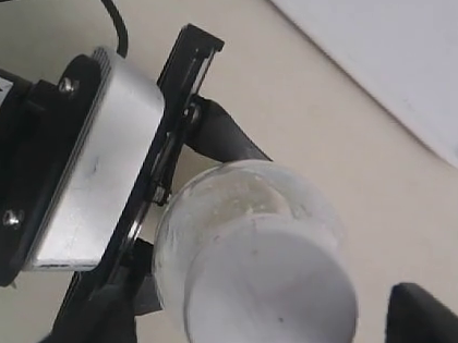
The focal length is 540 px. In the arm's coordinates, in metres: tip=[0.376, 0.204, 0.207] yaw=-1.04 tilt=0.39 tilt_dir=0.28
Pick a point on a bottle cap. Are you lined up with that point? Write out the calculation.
Bottle cap: pixel (269, 310)
Where the gripper would land: (260, 320)
Offset right in the image ≈ 0.001 m
Offset up in the image ≈ 0.002 m
Image right, in the arm's axes = (cos(yaw), sin(yaw)) = (cos(-1.04), sin(-1.04)) = (0.506, -0.862)
Image up, in the arm's axes = (-sin(yaw), cos(yaw)) = (0.862, 0.506)
Move = offset right × image right + offset up × image up = 0.001 × (0.506, -0.862) + 0.002 × (0.862, 0.506) = (0.002, 0.000) m
Goal = tip + move = (0.376, 0.204) + (0.002, 0.000) = (0.378, 0.204) m
Length of the move = √(0.002² + 0.000²) = 0.002 m
Lined up (within 0.02 m)? 0.002 < 0.02, so yes
